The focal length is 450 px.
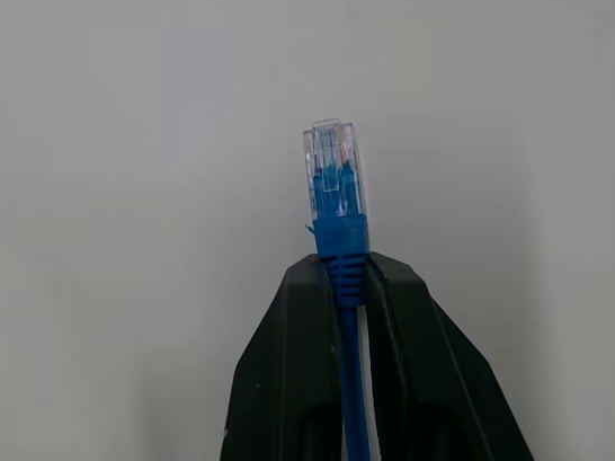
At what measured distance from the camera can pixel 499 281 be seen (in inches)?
4.18

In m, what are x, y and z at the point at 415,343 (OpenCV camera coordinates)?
(0.016, 0.017, 0.068)

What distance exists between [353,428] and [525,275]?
2.14 inches

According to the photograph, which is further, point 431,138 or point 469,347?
point 431,138

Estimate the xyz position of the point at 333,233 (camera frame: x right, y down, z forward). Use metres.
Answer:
(0.005, 0.001, 0.092)

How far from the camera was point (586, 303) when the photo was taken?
0.108 m

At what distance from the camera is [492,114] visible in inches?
4.21

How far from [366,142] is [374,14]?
3.2 cm

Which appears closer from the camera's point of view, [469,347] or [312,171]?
[469,347]

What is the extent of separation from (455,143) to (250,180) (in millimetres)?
50

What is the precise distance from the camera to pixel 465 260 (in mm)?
106

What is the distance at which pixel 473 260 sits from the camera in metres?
0.106

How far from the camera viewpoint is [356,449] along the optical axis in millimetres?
93

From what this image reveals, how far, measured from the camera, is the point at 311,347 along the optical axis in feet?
0.217

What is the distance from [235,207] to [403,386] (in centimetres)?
5.8

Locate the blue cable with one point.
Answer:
(335,198)

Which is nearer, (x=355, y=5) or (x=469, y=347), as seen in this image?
(x=469, y=347)

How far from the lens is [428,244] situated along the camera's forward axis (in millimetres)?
106
